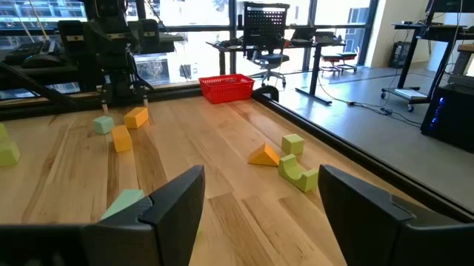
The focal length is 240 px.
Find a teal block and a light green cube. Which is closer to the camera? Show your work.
Teal block: pixel (104, 125), depth ≈ 52.4 cm
Light green cube: pixel (292, 140), depth ≈ 44.9 cm
Comparison: 44.9 < 52.4
Closer: light green cube
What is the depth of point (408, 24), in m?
2.971
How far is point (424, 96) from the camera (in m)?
3.221
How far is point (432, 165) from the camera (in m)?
2.019
